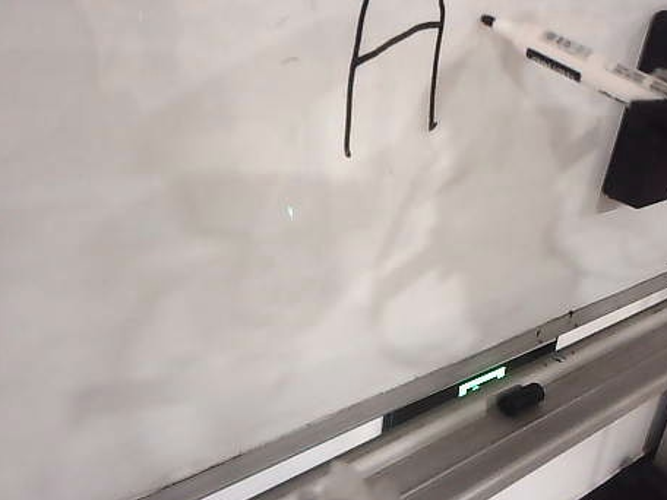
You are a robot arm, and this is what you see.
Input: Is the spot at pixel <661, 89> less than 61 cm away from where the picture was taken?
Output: yes
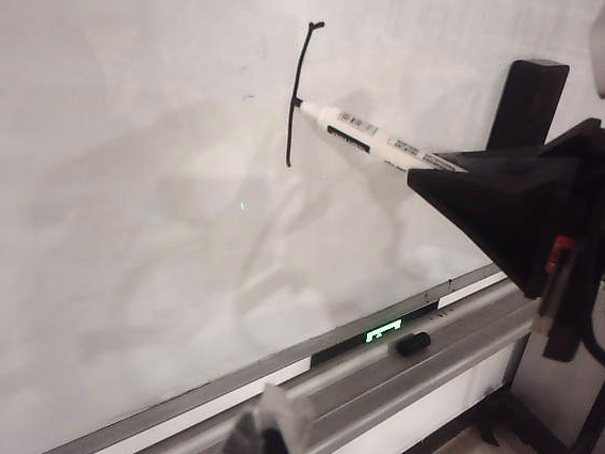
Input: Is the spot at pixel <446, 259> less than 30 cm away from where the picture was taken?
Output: no
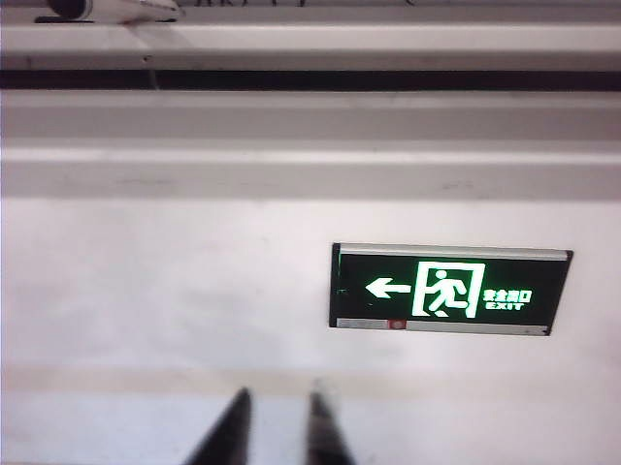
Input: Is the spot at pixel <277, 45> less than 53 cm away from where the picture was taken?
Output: yes
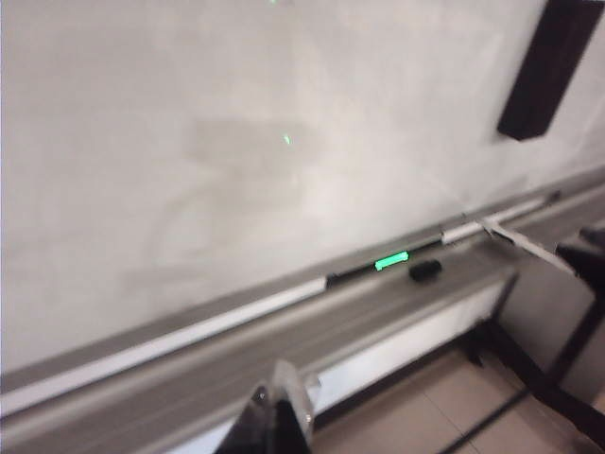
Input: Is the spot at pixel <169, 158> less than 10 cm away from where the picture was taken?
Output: no
